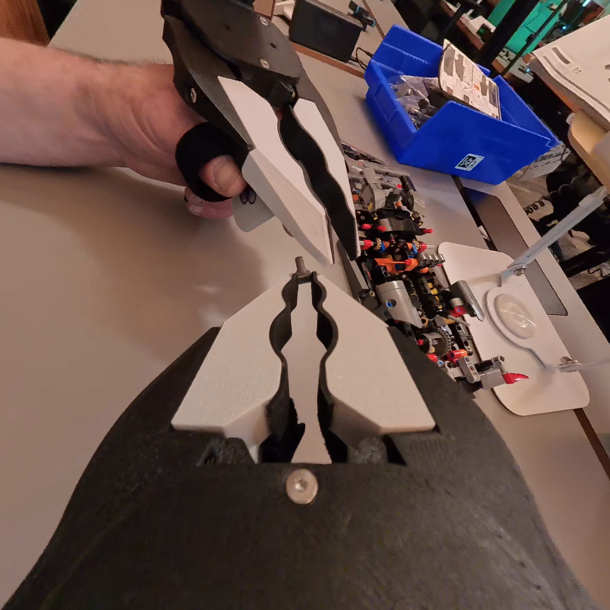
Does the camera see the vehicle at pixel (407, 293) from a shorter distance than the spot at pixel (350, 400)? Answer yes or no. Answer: No.
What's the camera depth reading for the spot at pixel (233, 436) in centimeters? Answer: 6.3 centimetres.
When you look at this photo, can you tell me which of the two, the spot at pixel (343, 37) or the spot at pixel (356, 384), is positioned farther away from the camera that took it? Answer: The spot at pixel (343, 37).
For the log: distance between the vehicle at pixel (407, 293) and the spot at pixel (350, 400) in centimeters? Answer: 18.5 centimetres.
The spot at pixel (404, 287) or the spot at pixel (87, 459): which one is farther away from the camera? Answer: The spot at pixel (404, 287).
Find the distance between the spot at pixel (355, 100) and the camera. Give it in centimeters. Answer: 48.6 centimetres.
